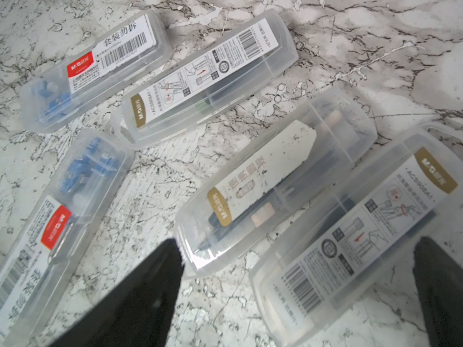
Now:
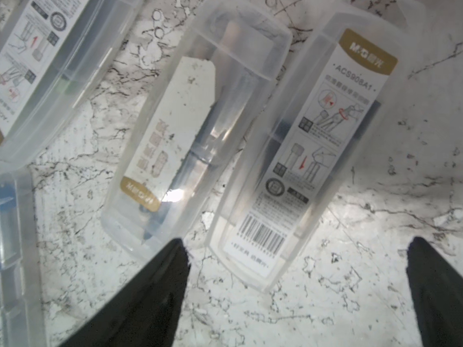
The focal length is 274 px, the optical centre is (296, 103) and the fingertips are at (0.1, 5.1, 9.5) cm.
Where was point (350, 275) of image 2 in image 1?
out of view
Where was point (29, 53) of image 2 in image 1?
[194, 78]
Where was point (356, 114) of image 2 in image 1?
[415, 214]
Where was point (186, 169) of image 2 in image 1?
[264, 202]
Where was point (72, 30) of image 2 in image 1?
[229, 75]
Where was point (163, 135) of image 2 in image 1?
[258, 168]
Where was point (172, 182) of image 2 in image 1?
[248, 208]
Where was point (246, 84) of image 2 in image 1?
[331, 157]
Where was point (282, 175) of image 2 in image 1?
[339, 240]
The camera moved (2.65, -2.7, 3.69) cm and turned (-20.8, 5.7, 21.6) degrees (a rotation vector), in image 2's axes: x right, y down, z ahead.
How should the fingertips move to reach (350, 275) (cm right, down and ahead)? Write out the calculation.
In image 1: out of view, so can't triangulate
Depth by eye ~ 14.3 cm
Right of the camera ~ 2.8 cm
Down from the camera ~ 8.4 cm
From the fingertips = (right, down, depth) - fingertips = (2.8, 8.4, 14.3) - (0.1, 5.1, 9.5) = (2.7, 3.3, 4.8) cm
Would closing now pinch that exact spot? no
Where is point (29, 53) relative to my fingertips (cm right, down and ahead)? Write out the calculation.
In image 1: (194, 78)
Lens distortion: small
Without the rotation = (194, 78) rotated by (20.8, -5.7, -21.6) degrees = (130, 21)
Parallax in x = 130 - 29 = 101 px
Pixels from centre = 130 - 296 = -166 px
Depth = (focal length * move right - pixels from centre * move ahead) / parallax = (274 * 2.65 - (-166) * 3.69) / 101 = (726.1 - (-612.54)) / 101 = 1338.64 / 101 = 13.3 cm
Right of the camera = (x - centre x) * depth / focal length = (29 - 296) * 13.3 / 274 = -13.0 cm
Down from the camera = (y - centre y) * depth / focal length = (53 - 103) * 13.3 / 274 = -2.4 cm
From the fingertips = (right, down, depth) - fingertips = (-13.0, -2.4, 13.3) - (0.1, 5.1, 9.5) = (-13.1, -7.5, 3.8) cm
Would closing now pinch that exact spot? no
